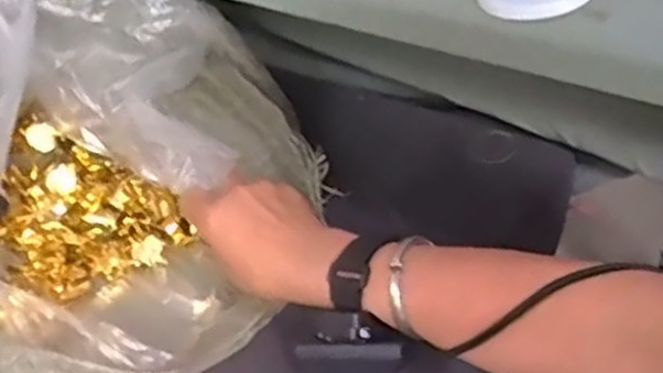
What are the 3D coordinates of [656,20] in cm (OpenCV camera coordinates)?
(37.2, -19.0, 89.7)

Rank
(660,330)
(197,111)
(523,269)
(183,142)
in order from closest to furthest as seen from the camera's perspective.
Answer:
(660,330) → (523,269) → (183,142) → (197,111)

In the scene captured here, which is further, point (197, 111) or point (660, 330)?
point (197, 111)

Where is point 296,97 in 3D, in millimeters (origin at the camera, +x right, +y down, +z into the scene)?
(-35, -90, 814)

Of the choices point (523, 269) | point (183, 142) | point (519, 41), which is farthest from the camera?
point (183, 142)

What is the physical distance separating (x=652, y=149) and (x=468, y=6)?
0.21 m

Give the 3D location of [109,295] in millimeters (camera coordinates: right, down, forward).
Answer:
(-162, 80, 599)

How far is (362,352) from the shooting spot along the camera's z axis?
0.47 m

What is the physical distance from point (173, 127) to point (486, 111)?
0.29 metres

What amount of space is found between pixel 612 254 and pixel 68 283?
2.868ft

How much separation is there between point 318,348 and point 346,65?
1.101 feet

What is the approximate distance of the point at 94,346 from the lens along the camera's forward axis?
1.601 ft

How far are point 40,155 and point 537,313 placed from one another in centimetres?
48.5

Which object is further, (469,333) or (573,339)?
(469,333)

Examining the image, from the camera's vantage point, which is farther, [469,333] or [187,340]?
[187,340]

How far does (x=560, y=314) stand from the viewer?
39.9 cm

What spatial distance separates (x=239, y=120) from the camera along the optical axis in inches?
25.64

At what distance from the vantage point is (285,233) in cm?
52.4

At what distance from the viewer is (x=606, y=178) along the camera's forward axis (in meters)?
0.74

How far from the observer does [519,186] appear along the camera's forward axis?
2.254 feet

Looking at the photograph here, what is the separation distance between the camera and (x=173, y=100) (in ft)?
2.12

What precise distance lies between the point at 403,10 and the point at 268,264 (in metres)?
0.19

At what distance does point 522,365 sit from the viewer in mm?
425
